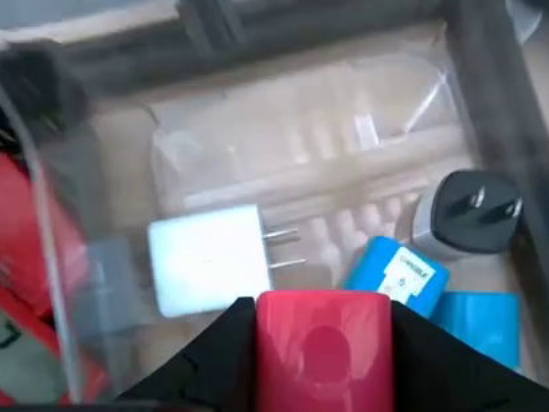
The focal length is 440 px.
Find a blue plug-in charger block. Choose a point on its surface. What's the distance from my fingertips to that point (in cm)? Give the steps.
Where the fingertips would meet: at (319, 318), depth ~ 10.9 cm
Blue plug-in charger block: at (393, 273), depth ~ 16.5 cm
Forward = object depth - fingertip depth = 16.5 - 10.9 = 5.6 cm
Right of the fingertips ~ 3.4 cm
Down from the fingertips ~ -0.8 cm
Distance = sqrt(forward**2 + right**2 + down**2) = sqrt(5.6**2 + 3.4**2 + (-0.8)**2) = 6.6 cm
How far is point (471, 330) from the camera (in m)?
0.162
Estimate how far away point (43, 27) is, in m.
0.212
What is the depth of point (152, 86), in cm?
20.5
